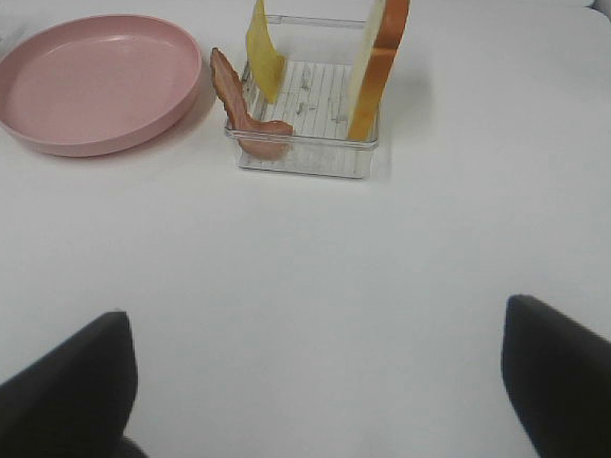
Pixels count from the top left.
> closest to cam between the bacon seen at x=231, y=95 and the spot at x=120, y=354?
That's the spot at x=120, y=354.
